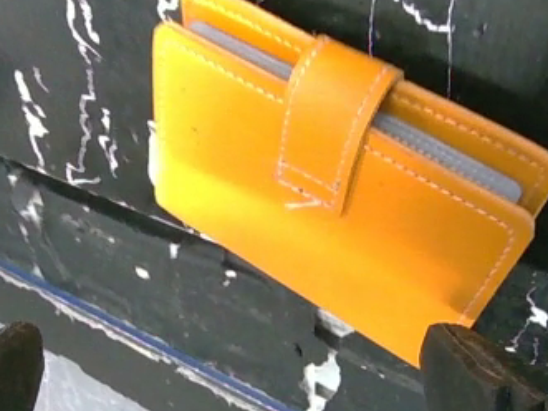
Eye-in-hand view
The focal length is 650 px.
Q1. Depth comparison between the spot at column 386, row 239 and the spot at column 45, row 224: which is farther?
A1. the spot at column 45, row 224

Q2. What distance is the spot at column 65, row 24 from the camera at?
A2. 221 mm

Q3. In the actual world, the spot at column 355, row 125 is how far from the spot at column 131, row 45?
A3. 95 mm

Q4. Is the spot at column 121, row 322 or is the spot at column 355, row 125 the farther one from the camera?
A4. the spot at column 121, row 322

